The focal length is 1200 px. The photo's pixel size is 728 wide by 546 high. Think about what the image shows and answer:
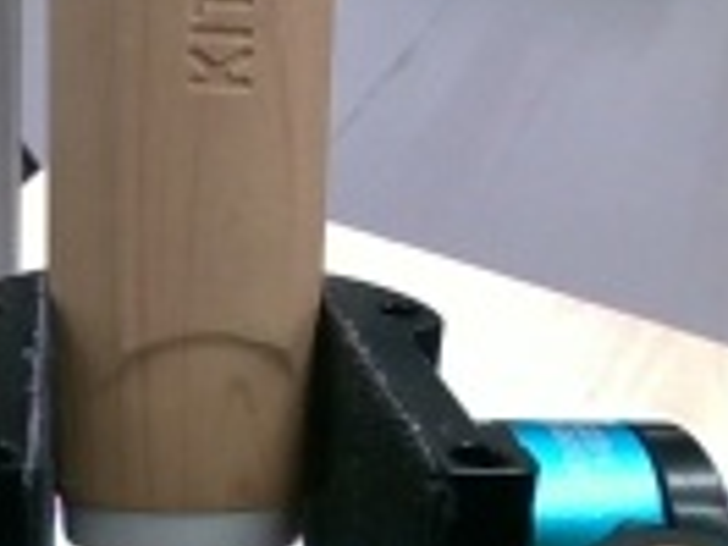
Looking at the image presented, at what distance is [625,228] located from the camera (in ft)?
6.50

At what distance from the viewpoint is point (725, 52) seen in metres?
2.60

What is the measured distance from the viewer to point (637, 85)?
2419 mm

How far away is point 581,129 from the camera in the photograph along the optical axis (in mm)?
2233

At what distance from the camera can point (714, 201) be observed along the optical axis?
210.0cm

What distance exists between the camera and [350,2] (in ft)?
8.33

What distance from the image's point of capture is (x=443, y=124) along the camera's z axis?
2.17 metres

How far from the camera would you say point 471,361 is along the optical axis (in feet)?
2.12
